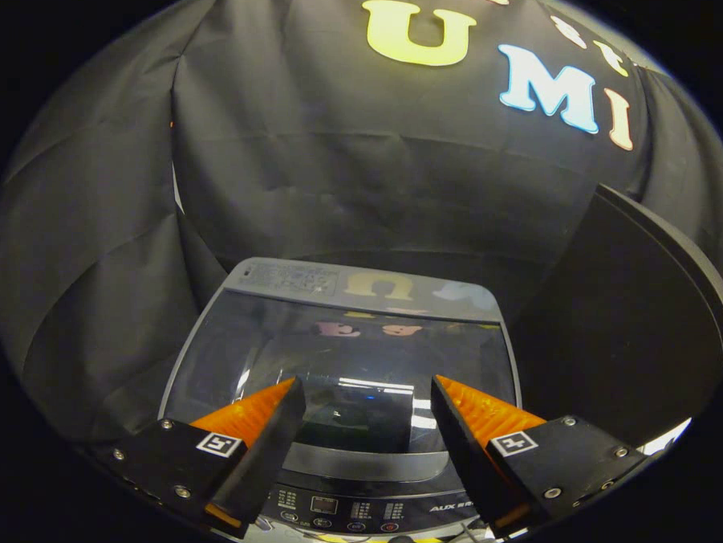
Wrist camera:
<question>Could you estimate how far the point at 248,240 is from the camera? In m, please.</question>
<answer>0.502</answer>
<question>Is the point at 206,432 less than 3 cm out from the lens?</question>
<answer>No</answer>
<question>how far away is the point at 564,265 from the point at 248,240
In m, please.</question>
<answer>0.806</answer>
